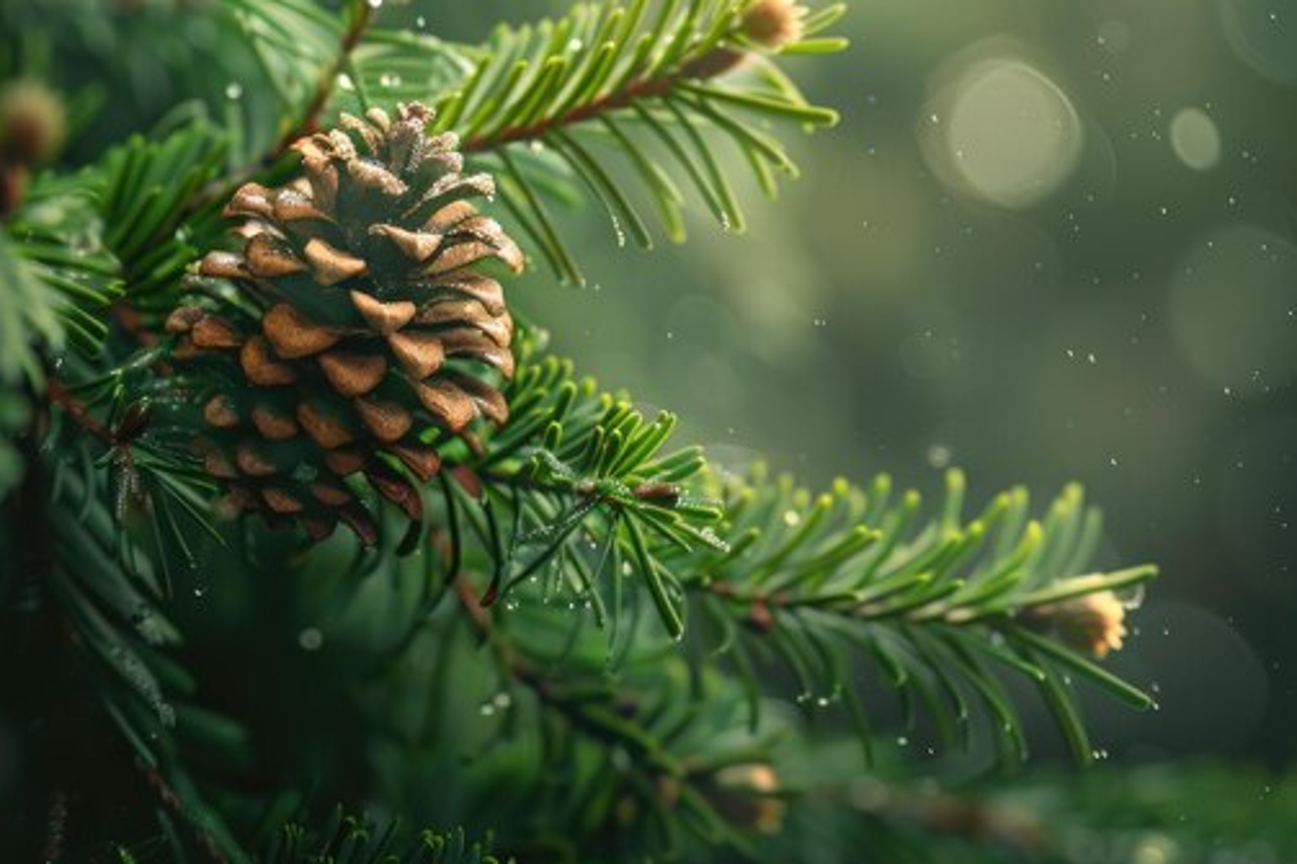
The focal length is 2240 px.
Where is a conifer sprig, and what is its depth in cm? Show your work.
Location: (908, 604)
Opposite edges: (676, 568), (1120, 630)
Apparent size = √((1120 − 676)² + (630 − 568)²) = 448 px
Real size ≈ 5.6 cm
Depth = focal length × real size ÷ apparent size = 2240 × 5.6 ÷ 448 = 28.0 cm
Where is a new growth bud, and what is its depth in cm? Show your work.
Location: (1084, 622)
Opposite edges: (1022, 617), (1125, 625)
Apparent size = √((1125 − 1022)² + (625 − 617)²) = 103 px
Real size ≈ 1.3 cm
Depth = focal length × real size ÷ apparent size = 2240 × 1.3 ÷ 103 = 28.3 cm
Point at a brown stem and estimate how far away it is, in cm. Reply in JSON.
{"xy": [333, 65], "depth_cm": 27.5}
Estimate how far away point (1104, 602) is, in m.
0.282
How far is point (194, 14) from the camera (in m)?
0.368
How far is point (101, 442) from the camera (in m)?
0.244
